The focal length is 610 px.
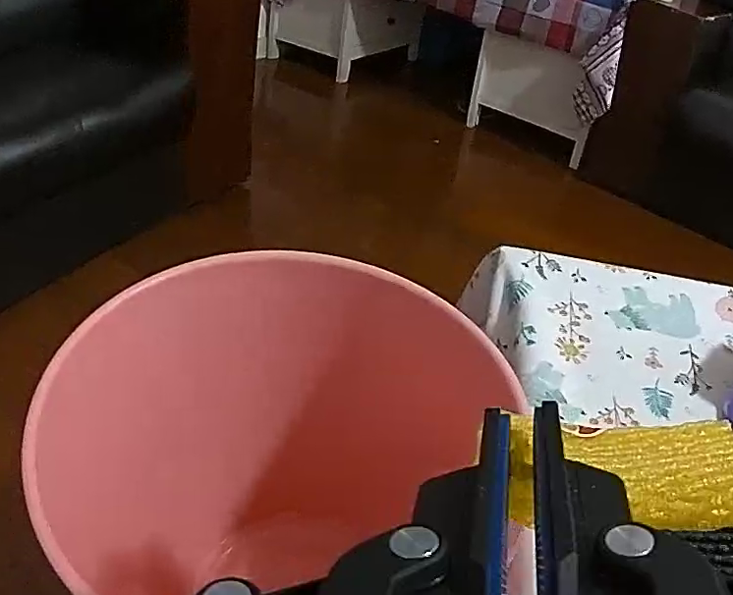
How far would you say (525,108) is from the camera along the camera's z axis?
5.400 feet

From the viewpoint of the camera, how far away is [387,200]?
1.41 metres

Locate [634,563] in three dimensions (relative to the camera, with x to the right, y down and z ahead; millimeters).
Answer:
(33, 36, 68)

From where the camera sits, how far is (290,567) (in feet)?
1.29

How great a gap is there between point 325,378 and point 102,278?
0.89m

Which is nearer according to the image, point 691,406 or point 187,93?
point 691,406

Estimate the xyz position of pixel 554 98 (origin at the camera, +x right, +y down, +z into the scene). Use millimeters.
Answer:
(509, -558, 1564)

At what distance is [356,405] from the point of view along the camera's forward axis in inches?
14.23

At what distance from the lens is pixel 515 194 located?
1485mm

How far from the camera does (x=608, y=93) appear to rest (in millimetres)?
1359

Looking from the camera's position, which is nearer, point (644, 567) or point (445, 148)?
point (644, 567)

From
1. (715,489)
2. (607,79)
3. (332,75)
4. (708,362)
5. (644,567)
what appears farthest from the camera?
(332,75)

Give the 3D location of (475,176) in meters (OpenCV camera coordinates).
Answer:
(0.278, -0.316, 1.539)

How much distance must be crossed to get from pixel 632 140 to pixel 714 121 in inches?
9.15

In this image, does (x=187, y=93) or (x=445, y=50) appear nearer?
(x=187, y=93)

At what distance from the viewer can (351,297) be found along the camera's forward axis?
32.9 centimetres

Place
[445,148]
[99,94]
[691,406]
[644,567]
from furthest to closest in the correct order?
[445,148] → [99,94] → [691,406] → [644,567]

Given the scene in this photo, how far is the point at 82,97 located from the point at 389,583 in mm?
1092

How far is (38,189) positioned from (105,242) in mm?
230

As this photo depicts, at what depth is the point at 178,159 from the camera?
1.18 metres

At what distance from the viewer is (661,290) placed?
37.4 cm

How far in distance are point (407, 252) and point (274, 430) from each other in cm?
89.1

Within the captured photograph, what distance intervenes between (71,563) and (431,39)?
2293 millimetres
